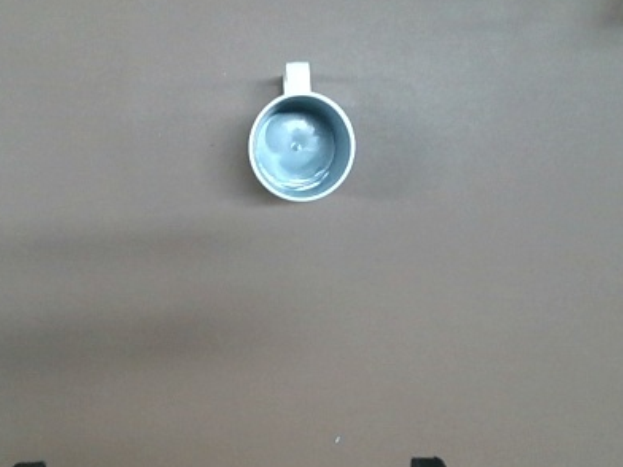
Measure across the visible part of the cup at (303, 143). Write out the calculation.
True size ≈ 9.6 cm
Endpoints: (275, 194), (328, 99)
Apparent size = √((328 − 275)² + (194 − 99)²) = 109 px
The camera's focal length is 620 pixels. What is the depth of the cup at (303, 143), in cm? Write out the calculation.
Depth = focal length × true size ÷ apparent size = 620 × 9.6 ÷ 109 = 54.6 cm
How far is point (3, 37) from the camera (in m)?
0.550
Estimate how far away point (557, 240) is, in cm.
58.4
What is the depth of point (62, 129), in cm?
56.4
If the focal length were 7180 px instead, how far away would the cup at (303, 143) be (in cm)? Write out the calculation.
Depth = focal length × true size ÷ apparent size = 7180 × 9.6 ÷ 109 = 632.4 cm
